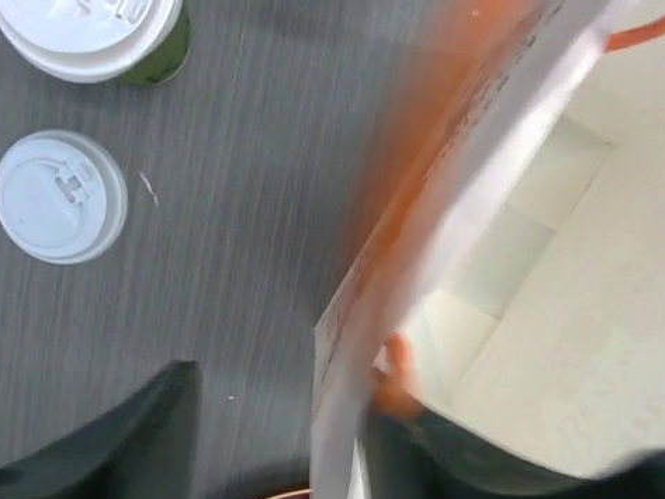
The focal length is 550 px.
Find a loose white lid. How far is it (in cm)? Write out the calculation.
Position in the image: (59, 196)
Endpoints: (59, 131), (59, 263)
Apparent size = 263 - 131 = 132 px
Real size ≈ 8.6 cm
Depth = focal length × real size / apparent size = 550 × 8.6 / 132 = 35.8 cm
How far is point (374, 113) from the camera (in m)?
0.362
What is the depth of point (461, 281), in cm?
38.3
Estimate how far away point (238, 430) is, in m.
0.411
